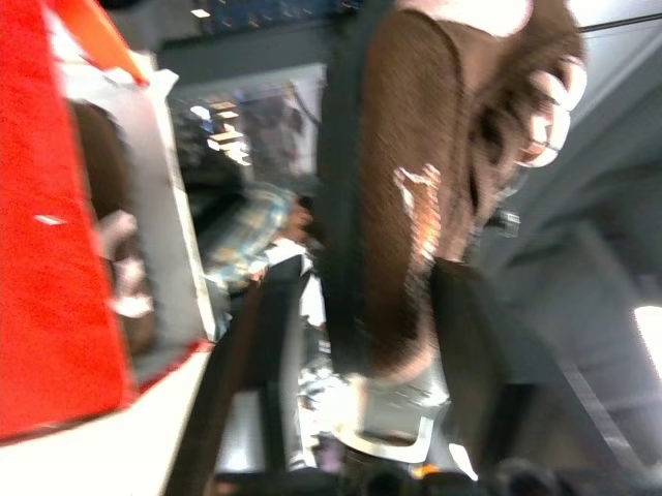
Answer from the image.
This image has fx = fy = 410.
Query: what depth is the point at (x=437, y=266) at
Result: Roughly 88 millimetres from the viewpoint.
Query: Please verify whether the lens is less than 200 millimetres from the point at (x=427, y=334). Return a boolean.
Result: True
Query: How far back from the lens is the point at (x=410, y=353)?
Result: 94 millimetres.
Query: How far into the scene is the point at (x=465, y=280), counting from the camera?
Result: 82 millimetres, roughly.
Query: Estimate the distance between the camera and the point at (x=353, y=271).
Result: I'd estimate 83 millimetres.
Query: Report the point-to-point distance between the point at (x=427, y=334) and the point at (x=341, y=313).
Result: 23 millimetres or so.
